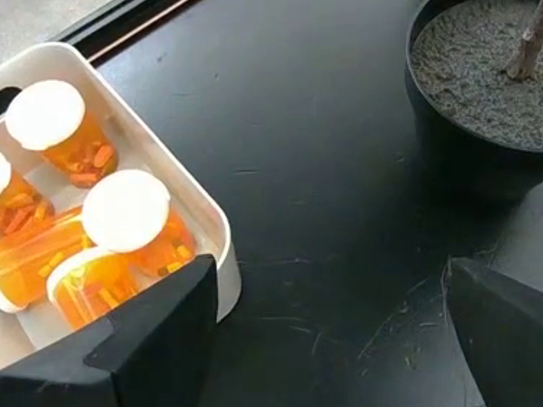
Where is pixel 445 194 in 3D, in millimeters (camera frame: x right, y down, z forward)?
(115, -6, 304)

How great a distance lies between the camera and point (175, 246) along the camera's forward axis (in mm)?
282

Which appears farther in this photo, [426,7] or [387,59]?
[387,59]

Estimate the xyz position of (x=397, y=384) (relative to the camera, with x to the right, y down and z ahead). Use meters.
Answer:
(0.071, 0.102, 0.261)

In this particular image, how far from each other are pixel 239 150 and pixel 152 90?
94mm

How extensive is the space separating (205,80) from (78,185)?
0.12 metres

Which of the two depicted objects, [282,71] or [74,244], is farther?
[282,71]

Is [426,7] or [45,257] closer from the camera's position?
[426,7]

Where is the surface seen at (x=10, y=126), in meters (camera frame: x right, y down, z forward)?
(-0.157, -0.047, 0.287)

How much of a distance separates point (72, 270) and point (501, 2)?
0.29 metres

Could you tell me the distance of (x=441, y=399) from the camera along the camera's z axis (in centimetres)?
25.4

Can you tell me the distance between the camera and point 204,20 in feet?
1.31

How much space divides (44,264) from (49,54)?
130mm

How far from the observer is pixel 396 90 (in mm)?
344

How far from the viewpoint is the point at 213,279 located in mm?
99

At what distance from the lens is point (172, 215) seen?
10.22 inches

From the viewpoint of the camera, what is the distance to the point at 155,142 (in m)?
0.26

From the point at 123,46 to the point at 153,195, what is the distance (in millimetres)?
202

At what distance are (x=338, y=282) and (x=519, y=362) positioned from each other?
0.698 ft

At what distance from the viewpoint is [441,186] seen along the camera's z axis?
1.006ft

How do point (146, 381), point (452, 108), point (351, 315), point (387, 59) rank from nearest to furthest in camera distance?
point (146, 381)
point (452, 108)
point (351, 315)
point (387, 59)

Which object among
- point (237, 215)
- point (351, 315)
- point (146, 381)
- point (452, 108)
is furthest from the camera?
point (237, 215)

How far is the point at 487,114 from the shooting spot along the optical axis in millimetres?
231
